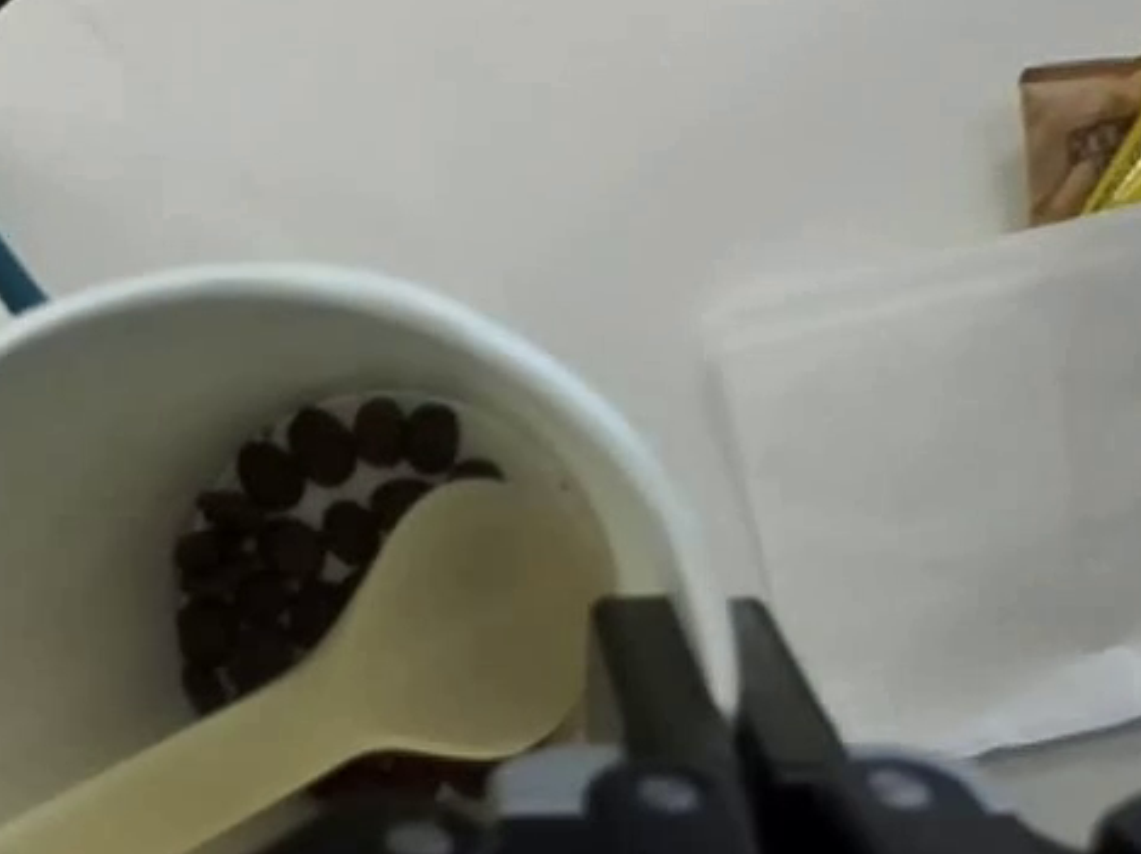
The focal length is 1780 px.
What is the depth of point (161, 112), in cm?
44.1
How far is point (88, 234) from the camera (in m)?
0.441
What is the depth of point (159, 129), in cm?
44.1
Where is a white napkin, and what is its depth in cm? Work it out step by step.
Position in the image: (1028, 505)
Endpoints: (973, 245), (1076, 736)
Span in pixels = sqrt((1076 - 973)**2 + (736 - 245)**2) = 502 px
Actual span ~ 11.8 cm
Depth = focal length * actual span / span in pixels = 1780 * 11.8 / 502 = 41.8 cm
